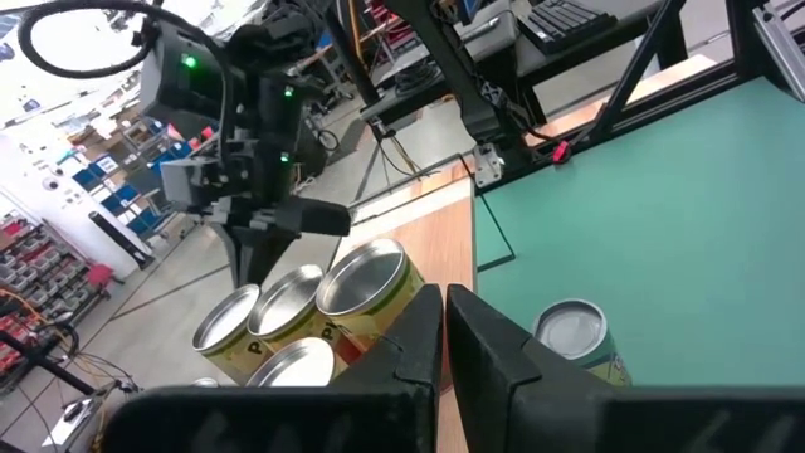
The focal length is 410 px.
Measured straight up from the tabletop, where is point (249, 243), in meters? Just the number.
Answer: 0.273
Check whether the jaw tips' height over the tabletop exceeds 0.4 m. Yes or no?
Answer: no
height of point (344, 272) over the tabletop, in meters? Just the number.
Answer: 0.248
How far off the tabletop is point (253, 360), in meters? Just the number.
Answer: 0.227
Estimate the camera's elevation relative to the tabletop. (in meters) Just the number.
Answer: 0.376
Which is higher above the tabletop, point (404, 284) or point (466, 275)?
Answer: point (404, 284)
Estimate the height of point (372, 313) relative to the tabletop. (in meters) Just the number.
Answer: 0.243
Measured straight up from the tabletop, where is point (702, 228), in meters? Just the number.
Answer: 0.000
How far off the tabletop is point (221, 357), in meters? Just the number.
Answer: 0.244
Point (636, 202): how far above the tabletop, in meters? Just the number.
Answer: 0.000
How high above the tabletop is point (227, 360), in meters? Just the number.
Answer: 0.239
